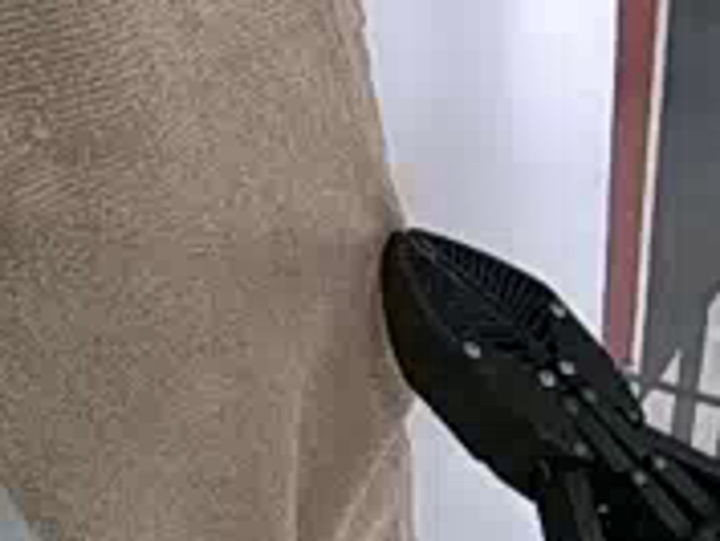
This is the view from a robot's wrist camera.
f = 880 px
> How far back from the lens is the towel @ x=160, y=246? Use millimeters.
Approximately 259 mm.
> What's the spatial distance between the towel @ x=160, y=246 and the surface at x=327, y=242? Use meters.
Approximately 0.076 m.
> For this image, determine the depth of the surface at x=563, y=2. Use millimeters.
Approximately 437 mm.
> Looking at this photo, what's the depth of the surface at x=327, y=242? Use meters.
Approximately 0.318 m.
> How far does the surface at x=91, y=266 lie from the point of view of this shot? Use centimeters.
Approximately 24.1 cm.
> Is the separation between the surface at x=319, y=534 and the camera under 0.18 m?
No.
